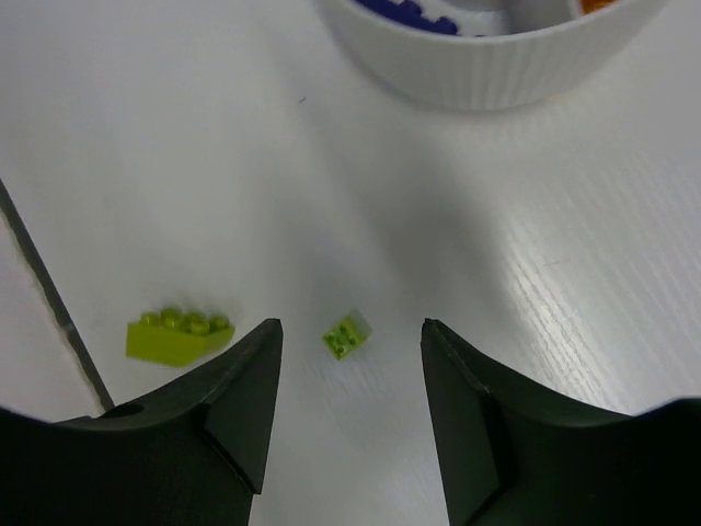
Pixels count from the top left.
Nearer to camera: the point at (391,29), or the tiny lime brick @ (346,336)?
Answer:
The point at (391,29)
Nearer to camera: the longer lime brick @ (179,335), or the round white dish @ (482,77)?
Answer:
The round white dish
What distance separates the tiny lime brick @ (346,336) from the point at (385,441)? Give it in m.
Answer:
About 0.061 m
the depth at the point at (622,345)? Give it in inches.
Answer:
About 7.9 in
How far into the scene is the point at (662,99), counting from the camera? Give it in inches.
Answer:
About 7.6 in
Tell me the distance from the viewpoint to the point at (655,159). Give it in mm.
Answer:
About 194 mm
